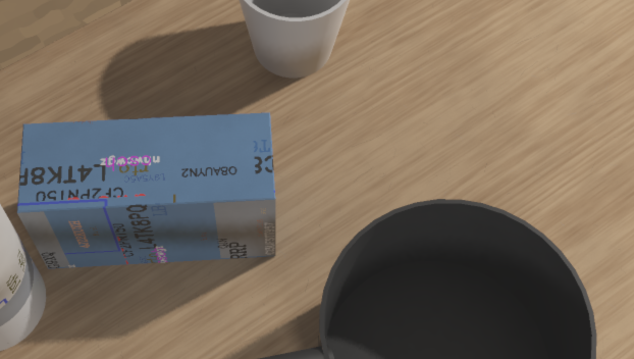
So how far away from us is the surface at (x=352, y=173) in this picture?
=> The photo places the surface at (x=352, y=173) at a depth of 0.752 meters.
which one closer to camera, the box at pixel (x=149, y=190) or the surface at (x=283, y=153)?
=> Of the box at pixel (x=149, y=190) and the surface at (x=283, y=153), the one in front from the camera's view is the box at pixel (x=149, y=190).
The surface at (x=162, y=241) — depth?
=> The depth of the surface at (x=162, y=241) is 0.678 meters.
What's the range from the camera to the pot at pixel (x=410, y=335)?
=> The camera is separated from the pot at pixel (x=410, y=335) by 0.690 meters.
